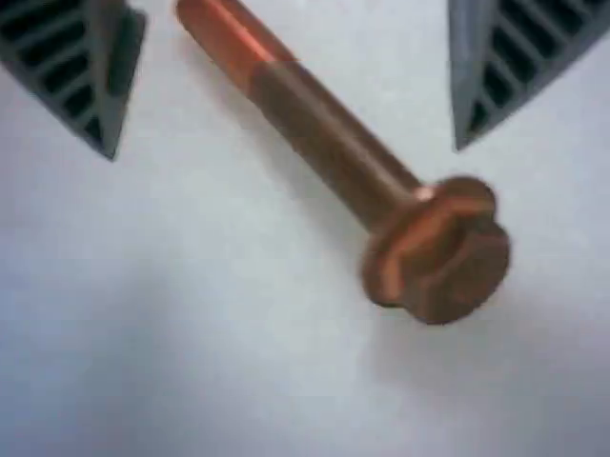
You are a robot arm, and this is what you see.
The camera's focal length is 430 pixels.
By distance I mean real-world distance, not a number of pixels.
the spot at pixel (444, 118) / the spot at pixel (448, 141) distance	0.7 cm
lens-to-spot at pixel (448, 141) distance	12.7 cm
estimated depth of the spot at pixel (249, 116)	13.0 cm
distance between the spot at pixel (251, 119) and the spot at pixel (249, 116)	0.1 cm
the spot at pixel (444, 118) camera range	12.4 cm
the spot at pixel (251, 119) distance from lens	13.0 cm
